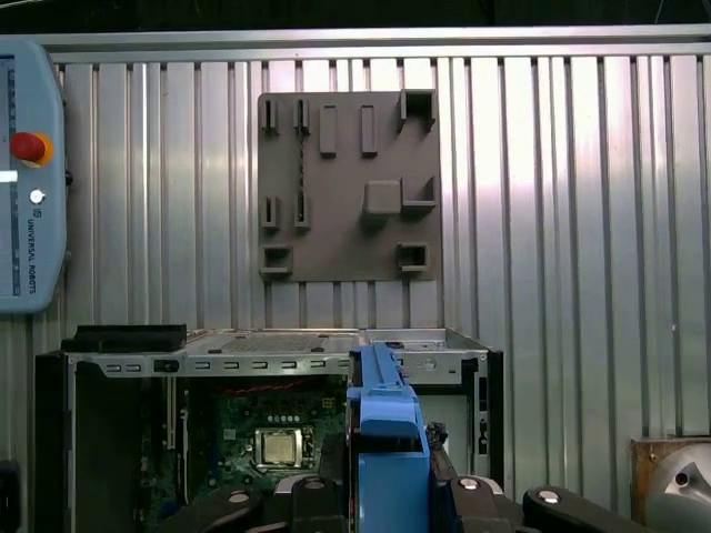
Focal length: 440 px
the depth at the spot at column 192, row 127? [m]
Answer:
0.507
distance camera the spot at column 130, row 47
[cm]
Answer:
50.9
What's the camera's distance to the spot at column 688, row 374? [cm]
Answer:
51.0
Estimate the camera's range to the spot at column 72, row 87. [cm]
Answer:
50.6
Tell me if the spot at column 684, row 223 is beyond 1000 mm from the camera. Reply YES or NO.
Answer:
NO
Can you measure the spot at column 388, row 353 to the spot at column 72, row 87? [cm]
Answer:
51.0
